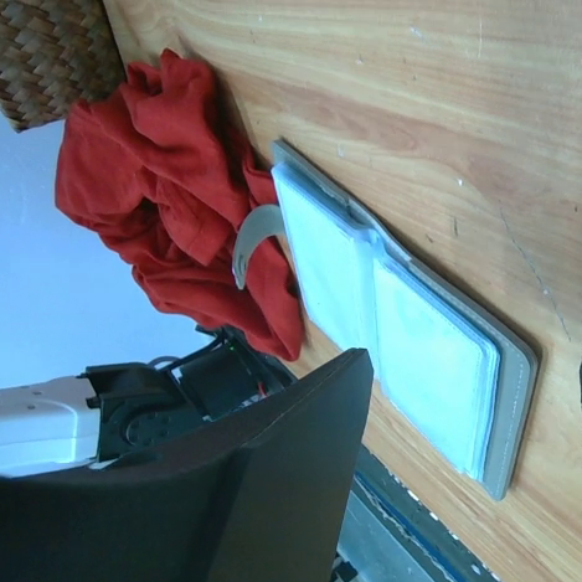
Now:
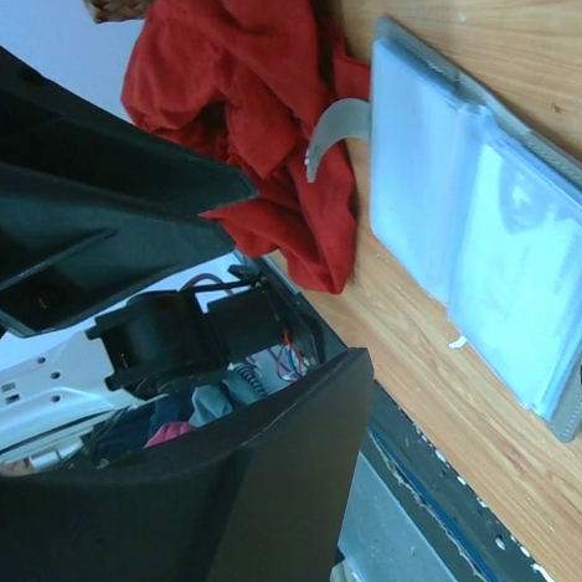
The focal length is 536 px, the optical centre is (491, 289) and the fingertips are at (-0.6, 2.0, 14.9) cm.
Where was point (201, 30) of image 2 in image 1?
[119, 143]
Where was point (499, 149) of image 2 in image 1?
[389, 272]
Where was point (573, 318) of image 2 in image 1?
[477, 406]
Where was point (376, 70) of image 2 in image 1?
[279, 191]
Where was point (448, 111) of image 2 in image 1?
[343, 236]
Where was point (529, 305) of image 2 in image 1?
[442, 389]
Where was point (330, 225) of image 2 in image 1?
[273, 304]
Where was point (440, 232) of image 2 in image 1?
[361, 326]
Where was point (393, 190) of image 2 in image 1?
[317, 290]
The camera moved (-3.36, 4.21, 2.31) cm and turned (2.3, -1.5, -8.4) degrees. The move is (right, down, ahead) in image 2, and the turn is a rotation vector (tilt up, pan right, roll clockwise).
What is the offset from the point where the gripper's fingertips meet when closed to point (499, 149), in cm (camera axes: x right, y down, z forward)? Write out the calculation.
In image 1: (389, 272)
Lens distortion: small
Corrected for the turn = (389, 272) rotated by (-2.3, 1.5, 8.4) degrees = (406, 280)
Parallax in y = 280 − 149 = 131 px
Pixels from centre = 280 − 289 = -9 px
Depth = (focal length × move down − pixels from centre × move ahead) / parallax = (536 × 4.21 − (-9) × 2.31) / 131 = (2256.56 − (-20.79)) / 131 = 2277.35 / 131 = 17.4 cm
Right of the camera = (x − centre x) × depth / focal length = (499 − 491) × 17.4 / 536 = 0.3 cm
Down from the camera = (y − centre y) × depth / focal length = (149 − 289) × 17.4 / 536 = -4.5 cm
From the fingertips = (right, down, depth) − fingertips = (0.3, -4.5, 17.4) − (-0.6, 2.0, 14.9) = (0.9, -6.5, 2.5) cm
Between the fingers? no
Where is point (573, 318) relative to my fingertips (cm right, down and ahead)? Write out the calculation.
In image 1: (477, 406)
Lens distortion: small
Corrected for the turn = (477, 406) rotated by (-2.3, 1.5, 8.4) degrees = (472, 426)
Parallax in y = 426 − 318 = 108 px
Pixels from centre = 426 − 289 = 137 px
Depth = (focal length × move down − pixels from centre × move ahead) / parallax = (536 × 4.21 − 137 × 2.31) / 108 = (2256.56 − 316.47) / 108 = 1940.09 / 108 = 18.0 cm
Right of the camera = (x − centre x) × depth / focal length = (573 − 491) × 18.0 / 536 = 2.8 cm
Down from the camera = (y − centre y) × depth / focal length = (318 − 289) × 18.0 / 536 = 1.0 cm
From the fingertips = (right, down, depth) − fingertips = (2.8, 1.0, 18.0) − (-0.6, 2.0, 14.9) = (3.4, -1.0, 3.1) cm
Between the fingers? no
